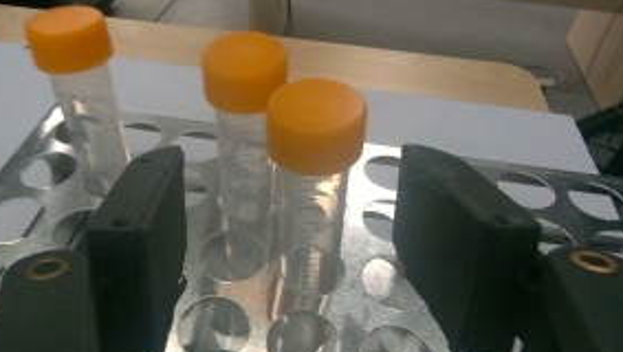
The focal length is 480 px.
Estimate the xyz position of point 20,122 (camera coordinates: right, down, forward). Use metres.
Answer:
(-0.183, -0.034, 0.282)

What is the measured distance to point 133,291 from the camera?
75 millimetres

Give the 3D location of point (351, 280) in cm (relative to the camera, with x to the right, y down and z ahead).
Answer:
(1.1, 2.9, 13.5)

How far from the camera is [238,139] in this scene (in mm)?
124

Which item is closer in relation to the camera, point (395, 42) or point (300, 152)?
point (300, 152)

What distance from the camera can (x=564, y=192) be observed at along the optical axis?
0.18m

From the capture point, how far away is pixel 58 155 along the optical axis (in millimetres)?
161

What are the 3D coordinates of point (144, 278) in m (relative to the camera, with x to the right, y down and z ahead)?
(-0.027, 0.017, 0.074)

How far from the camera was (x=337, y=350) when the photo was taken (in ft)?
0.39

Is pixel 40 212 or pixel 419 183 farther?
pixel 40 212

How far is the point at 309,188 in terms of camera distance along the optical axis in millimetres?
105

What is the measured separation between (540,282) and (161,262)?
0.06 meters

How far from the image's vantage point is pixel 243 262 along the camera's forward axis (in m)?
0.14

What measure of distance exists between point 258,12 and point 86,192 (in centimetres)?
147.9

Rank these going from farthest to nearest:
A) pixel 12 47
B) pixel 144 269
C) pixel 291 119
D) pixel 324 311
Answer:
pixel 12 47, pixel 324 311, pixel 291 119, pixel 144 269

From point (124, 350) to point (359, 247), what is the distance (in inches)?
3.21

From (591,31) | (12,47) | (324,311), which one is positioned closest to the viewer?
(324,311)

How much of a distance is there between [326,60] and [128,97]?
0.17m

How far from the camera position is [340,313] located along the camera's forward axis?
0.13 m

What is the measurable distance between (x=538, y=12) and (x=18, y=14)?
222.4cm

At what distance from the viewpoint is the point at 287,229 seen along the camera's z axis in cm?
11.9

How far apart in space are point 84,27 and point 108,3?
1.87 meters

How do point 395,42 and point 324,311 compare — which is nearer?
point 324,311
